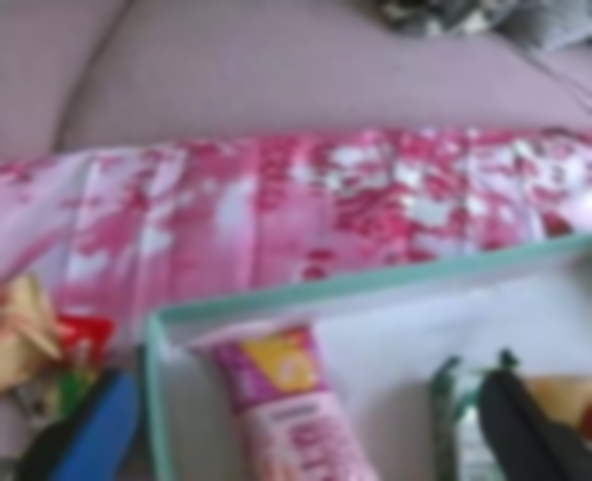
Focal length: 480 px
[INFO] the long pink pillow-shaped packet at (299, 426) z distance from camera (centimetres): 16.8
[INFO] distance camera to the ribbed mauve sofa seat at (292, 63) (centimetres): 43.7
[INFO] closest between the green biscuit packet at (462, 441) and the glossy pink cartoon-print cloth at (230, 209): green biscuit packet
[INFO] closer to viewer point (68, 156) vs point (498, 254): point (498, 254)
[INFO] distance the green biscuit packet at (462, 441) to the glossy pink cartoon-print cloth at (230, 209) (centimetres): 19.0
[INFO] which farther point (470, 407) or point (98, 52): point (98, 52)
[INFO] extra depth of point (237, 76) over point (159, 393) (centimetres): 23.1
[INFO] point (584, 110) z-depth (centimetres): 44.7
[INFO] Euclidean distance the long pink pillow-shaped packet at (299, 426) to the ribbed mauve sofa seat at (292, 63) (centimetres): 36.1
